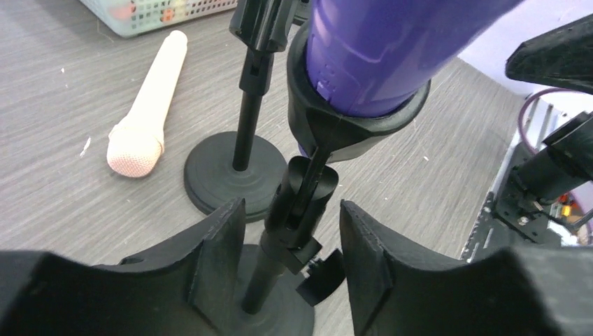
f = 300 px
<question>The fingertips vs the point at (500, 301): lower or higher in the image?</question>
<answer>higher</answer>
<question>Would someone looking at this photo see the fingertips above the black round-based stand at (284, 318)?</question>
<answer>yes</answer>
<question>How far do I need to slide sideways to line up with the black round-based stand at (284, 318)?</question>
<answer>7 mm to the left</answer>
